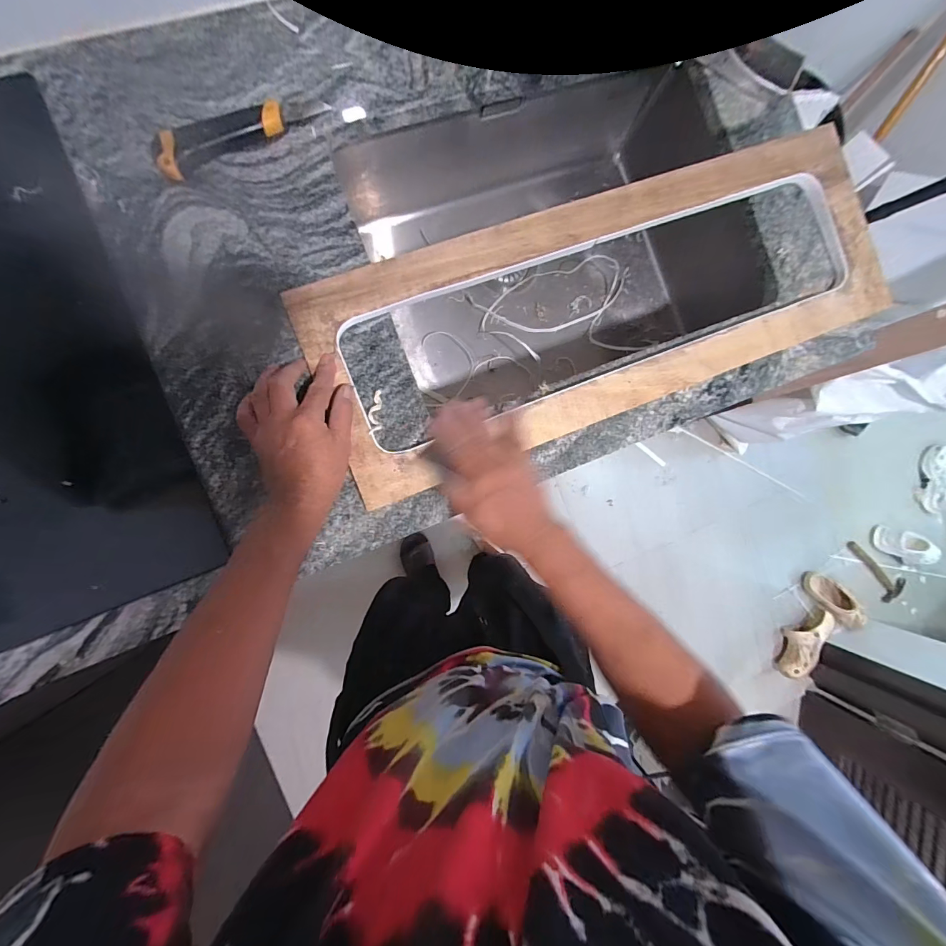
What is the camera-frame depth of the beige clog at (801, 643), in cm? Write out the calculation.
Edges: (819, 607), (784, 676)
Real size across the view ≈ 27.4 cm
Size in the image = √((819 − 784)² + (676 − 607)²) = 77 px
Focal length ≈ 400 px
Distance = focal length × real size / size in the image = 400 × 27.4 / 77 = 142.3 cm
